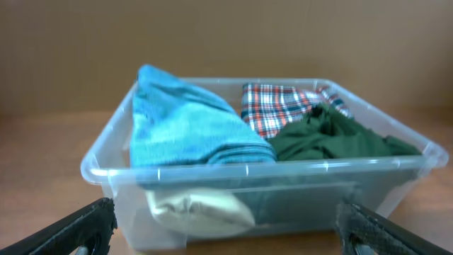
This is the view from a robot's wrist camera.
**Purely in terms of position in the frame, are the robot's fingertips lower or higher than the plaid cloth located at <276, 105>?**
In the frame, the robot's fingertips appear lower than the plaid cloth located at <276, 105>.

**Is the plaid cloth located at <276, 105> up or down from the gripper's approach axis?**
It's down in the gripper's frame.

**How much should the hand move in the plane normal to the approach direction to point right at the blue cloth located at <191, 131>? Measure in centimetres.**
Shift 4.7 cm to the left and 6.4 cm down.

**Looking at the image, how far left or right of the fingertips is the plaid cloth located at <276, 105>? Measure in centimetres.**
8.7 cm to the right, roughly.

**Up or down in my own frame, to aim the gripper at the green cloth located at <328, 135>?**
It's down in the gripper's frame.

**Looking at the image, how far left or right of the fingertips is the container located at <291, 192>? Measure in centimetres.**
6.9 cm to the right, roughly.

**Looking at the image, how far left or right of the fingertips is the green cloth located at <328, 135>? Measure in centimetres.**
13.1 cm to the right, roughly.

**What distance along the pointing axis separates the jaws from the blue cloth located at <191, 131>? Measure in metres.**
The blue cloth located at <191, 131>: 0.197 m.

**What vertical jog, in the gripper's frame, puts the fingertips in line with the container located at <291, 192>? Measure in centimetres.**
The gripper's vertical error to the container located at <291, 192>, expressed in its own frame, is 9.6 cm down.

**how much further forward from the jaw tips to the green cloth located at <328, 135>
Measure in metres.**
Roughly 0.194 m.

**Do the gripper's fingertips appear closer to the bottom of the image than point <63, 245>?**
No.

